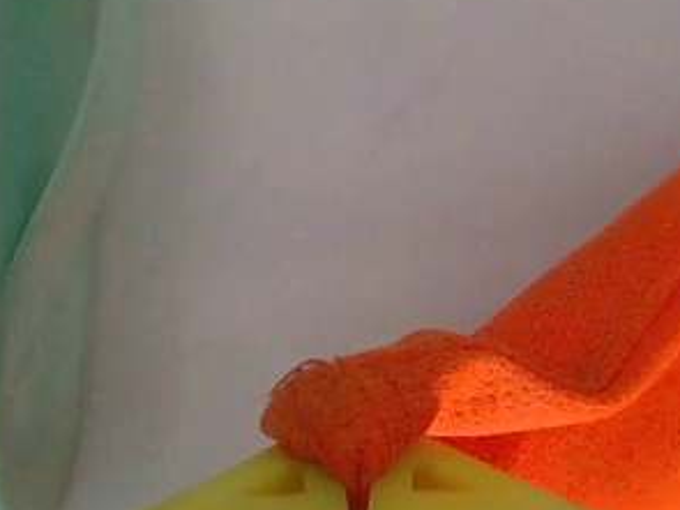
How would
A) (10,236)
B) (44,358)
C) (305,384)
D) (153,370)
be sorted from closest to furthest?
(305,384), (10,236), (44,358), (153,370)

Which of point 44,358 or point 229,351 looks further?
point 229,351

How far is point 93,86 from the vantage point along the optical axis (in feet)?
0.612

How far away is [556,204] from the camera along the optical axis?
0.231m

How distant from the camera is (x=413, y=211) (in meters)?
0.232

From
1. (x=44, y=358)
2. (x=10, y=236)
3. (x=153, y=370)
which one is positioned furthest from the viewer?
(x=153, y=370)

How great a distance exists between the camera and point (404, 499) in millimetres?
79

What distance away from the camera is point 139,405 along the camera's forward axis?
225 mm

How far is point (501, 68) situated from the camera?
0.780 ft

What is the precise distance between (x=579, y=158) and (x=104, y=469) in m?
0.141

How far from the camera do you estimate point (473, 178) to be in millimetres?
233

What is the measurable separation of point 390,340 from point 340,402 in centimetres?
14.1

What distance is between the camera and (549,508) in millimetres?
77

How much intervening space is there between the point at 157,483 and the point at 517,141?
12.2 cm

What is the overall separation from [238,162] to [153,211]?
25 mm

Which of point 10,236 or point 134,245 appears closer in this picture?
point 10,236

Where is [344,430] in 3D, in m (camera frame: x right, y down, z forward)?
(0.000, 0.016, 0.085)

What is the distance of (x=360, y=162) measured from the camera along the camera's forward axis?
234mm

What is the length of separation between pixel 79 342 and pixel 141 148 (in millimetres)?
52

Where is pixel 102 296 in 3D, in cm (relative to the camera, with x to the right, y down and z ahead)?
(-5.9, 1.0, 23.0)

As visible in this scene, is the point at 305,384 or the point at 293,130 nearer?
the point at 305,384

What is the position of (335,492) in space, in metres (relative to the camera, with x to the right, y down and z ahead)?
(0.000, 0.020, 0.081)

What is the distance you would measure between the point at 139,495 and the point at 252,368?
3.9 centimetres
